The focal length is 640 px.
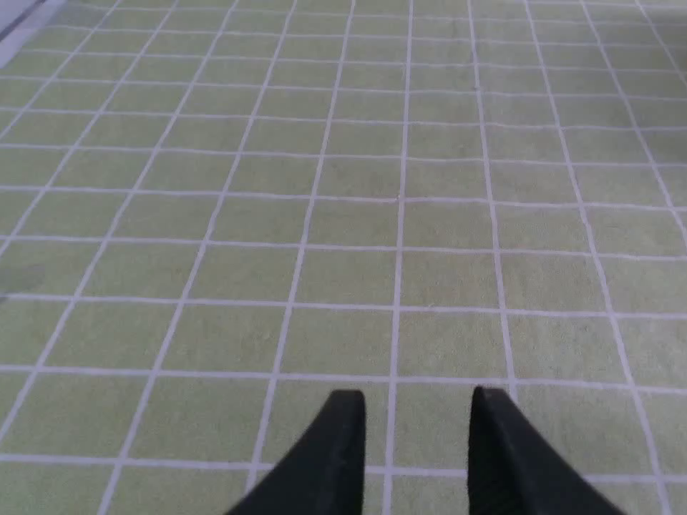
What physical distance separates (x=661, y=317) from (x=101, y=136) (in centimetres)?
33.0

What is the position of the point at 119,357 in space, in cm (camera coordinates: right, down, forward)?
(-9.3, 4.2, 27.9)

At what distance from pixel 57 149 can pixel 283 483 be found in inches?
14.38

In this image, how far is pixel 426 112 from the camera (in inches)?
16.47

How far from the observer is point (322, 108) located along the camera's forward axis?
16.72 inches

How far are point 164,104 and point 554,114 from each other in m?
0.25

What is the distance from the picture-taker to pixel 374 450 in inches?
9.49

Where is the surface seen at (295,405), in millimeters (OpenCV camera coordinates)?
(-19, 59, 257)

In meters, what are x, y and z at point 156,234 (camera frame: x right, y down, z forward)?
(-0.095, -0.011, 0.337)

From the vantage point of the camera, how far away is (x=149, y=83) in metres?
0.45

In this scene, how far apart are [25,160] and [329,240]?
7.51 inches

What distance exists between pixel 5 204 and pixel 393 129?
0.22 m

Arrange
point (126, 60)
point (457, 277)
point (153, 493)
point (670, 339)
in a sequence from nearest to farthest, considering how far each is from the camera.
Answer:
point (153, 493)
point (670, 339)
point (457, 277)
point (126, 60)

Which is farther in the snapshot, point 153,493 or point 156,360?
point 156,360

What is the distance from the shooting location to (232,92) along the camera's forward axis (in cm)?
44.3

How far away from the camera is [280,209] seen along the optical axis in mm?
350

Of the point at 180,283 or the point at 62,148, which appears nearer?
the point at 180,283

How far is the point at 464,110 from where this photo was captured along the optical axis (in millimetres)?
419

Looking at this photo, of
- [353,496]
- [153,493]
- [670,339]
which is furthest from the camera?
[670,339]

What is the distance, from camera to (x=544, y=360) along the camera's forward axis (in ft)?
0.88

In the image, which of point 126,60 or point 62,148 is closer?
point 62,148

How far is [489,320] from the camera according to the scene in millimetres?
285

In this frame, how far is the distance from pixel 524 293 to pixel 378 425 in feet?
0.32
